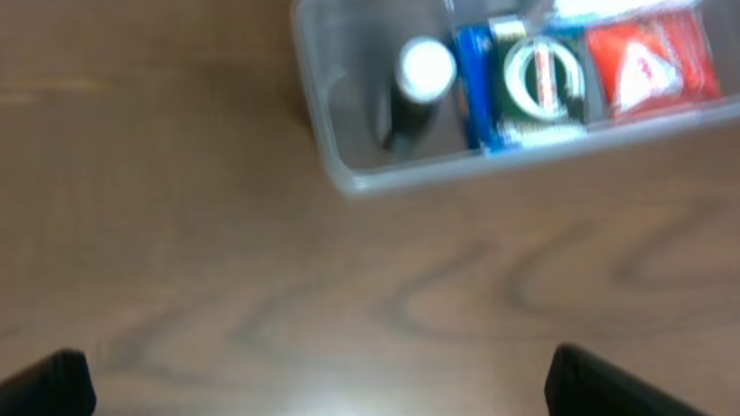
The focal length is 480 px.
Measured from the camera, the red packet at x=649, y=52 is 32.6 centimetres away.
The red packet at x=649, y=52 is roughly 7.1 centimetres across.
